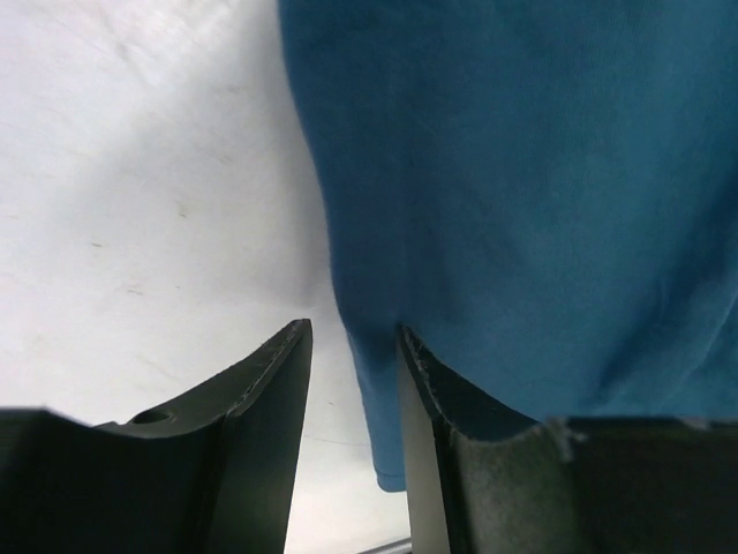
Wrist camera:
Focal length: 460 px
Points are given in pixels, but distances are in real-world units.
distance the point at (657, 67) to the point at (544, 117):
2.9 centimeters
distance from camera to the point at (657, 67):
11.3 centimeters
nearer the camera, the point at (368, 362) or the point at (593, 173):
The point at (593, 173)
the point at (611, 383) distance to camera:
18.6 centimeters
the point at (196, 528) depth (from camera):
6.3 centimeters
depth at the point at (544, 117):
12.0 centimeters
